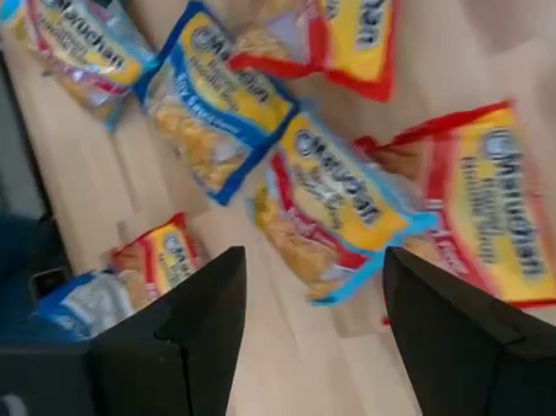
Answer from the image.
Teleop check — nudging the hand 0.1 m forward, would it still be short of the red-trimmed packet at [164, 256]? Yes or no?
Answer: Yes.
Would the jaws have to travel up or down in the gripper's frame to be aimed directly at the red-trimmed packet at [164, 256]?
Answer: Down.
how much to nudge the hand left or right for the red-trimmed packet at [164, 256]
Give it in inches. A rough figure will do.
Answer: 5 in to the left.
